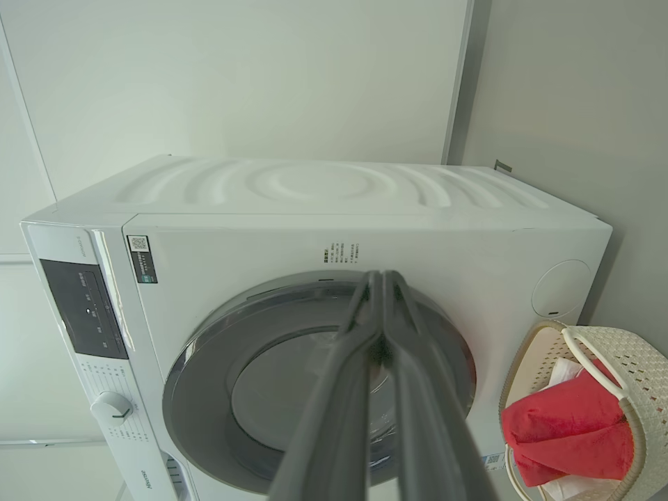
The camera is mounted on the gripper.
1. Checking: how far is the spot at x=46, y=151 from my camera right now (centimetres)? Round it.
~80 centimetres
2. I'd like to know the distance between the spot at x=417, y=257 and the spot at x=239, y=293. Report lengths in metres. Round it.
~0.17 metres
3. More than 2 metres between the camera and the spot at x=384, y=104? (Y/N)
N
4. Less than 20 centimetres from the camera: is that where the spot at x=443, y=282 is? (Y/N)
N
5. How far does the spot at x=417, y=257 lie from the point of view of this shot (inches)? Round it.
~12 inches
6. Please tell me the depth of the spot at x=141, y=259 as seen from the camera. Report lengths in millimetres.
~327 millimetres
